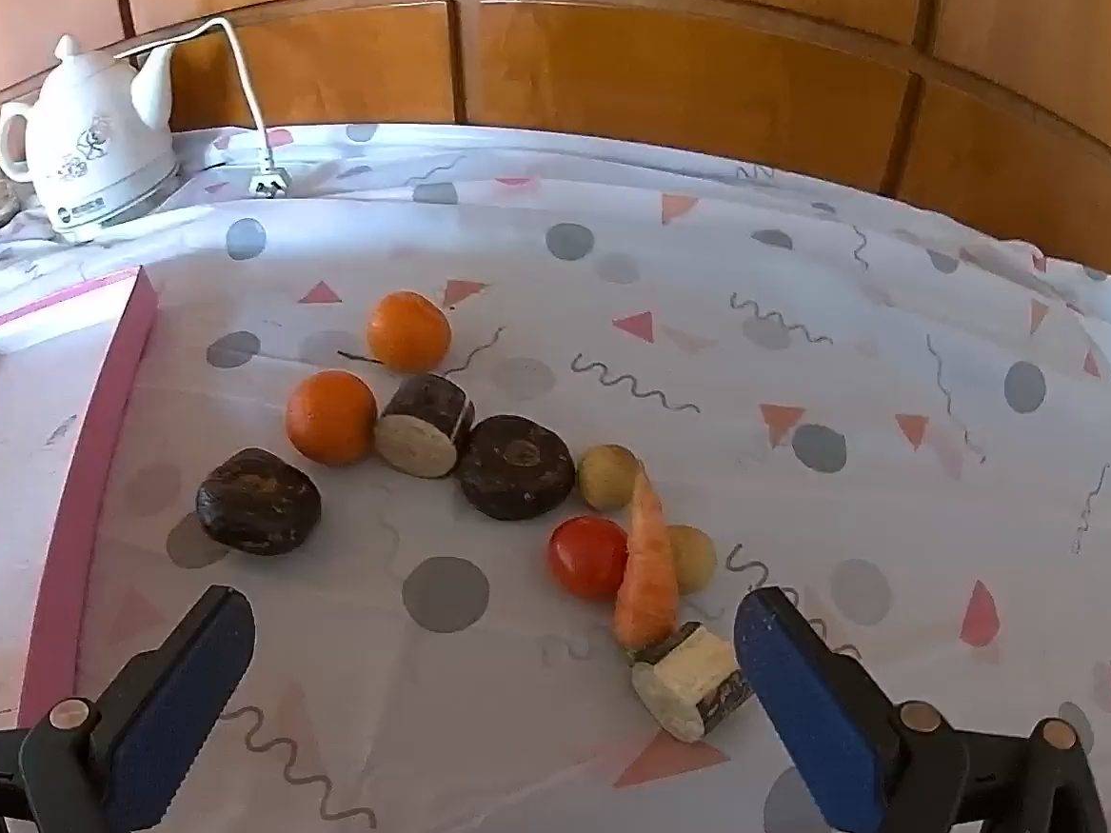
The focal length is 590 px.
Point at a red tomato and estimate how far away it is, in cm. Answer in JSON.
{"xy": [587, 548], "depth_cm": 19.4}
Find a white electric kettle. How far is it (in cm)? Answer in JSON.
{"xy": [95, 123], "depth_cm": 37.9}
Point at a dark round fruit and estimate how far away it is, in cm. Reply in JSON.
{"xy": [259, 505], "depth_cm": 19.8}
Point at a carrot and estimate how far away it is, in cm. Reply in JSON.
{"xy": [650, 591], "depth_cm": 17.5}
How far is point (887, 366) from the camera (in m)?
0.29
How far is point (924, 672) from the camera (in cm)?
16.5
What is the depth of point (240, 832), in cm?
13.5
